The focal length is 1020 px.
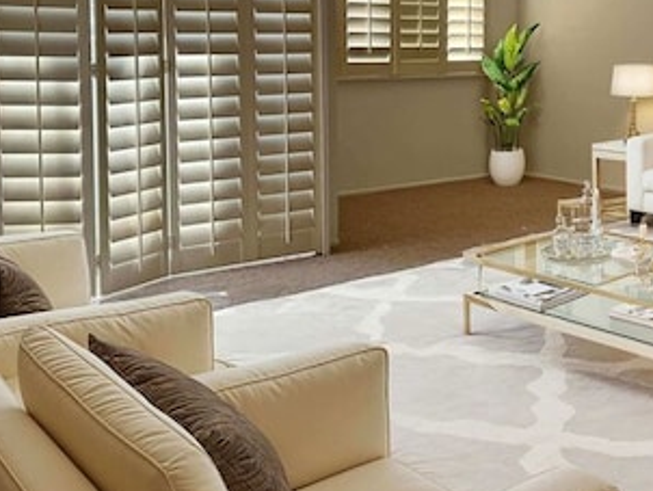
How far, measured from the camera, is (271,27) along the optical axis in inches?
217

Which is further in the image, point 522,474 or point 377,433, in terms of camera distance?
point 522,474

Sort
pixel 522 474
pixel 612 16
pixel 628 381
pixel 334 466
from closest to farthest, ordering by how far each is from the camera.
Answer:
pixel 334 466
pixel 522 474
pixel 628 381
pixel 612 16

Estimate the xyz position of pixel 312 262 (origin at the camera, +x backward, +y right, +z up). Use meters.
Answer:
(-5.84, -0.07, -0.09)

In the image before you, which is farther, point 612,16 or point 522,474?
point 612,16

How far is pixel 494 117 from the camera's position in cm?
842

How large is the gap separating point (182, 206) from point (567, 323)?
7.84 feet

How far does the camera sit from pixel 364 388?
2.36m

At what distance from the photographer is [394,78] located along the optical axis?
316 inches

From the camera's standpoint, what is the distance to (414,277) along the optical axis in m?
5.40

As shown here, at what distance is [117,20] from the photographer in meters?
4.96

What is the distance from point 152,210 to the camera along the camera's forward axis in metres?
5.36

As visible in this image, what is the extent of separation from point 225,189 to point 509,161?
3421mm

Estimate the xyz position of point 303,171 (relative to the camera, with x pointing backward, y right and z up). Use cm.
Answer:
(-584, -12, 42)

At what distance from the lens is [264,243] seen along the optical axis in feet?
19.0

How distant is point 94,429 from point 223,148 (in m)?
3.95

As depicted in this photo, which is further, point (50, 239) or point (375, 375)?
point (50, 239)

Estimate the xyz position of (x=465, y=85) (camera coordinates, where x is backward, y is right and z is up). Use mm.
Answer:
(-8506, 1179, 1357)

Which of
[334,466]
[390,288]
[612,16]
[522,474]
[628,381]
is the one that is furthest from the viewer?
[612,16]

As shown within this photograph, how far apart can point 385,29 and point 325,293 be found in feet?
11.0

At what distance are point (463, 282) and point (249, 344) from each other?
1318 mm

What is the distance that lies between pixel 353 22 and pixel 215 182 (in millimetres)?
2682

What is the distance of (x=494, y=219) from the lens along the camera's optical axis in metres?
6.91
